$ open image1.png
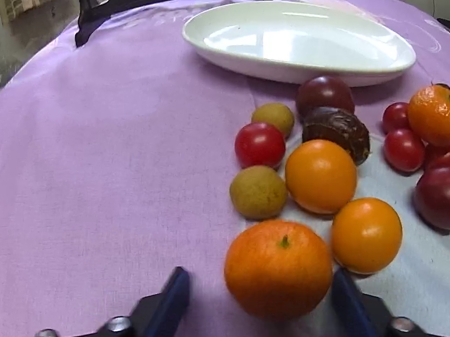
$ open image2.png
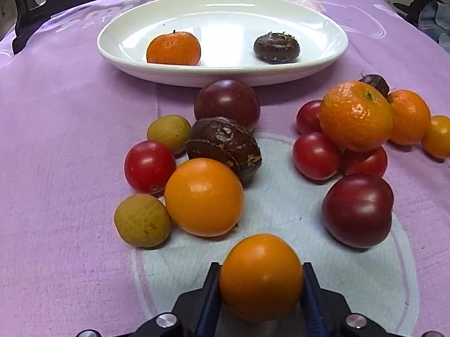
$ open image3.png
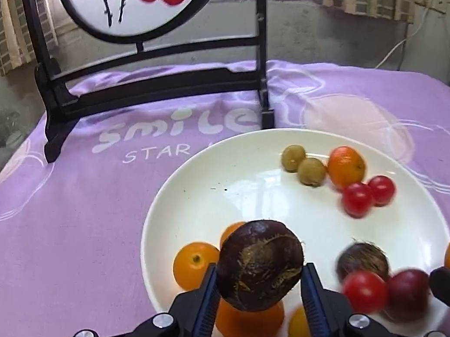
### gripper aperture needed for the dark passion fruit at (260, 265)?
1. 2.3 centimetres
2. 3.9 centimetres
2

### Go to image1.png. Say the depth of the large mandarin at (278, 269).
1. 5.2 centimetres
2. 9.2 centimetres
2

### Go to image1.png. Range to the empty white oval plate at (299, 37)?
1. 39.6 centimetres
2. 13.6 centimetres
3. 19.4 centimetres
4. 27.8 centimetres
4

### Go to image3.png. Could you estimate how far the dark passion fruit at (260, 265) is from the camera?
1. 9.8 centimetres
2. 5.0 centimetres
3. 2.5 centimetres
1

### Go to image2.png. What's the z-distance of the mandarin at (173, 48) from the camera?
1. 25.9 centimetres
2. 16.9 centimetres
2

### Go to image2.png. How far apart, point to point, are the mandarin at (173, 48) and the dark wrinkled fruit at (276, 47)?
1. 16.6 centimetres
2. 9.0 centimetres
2

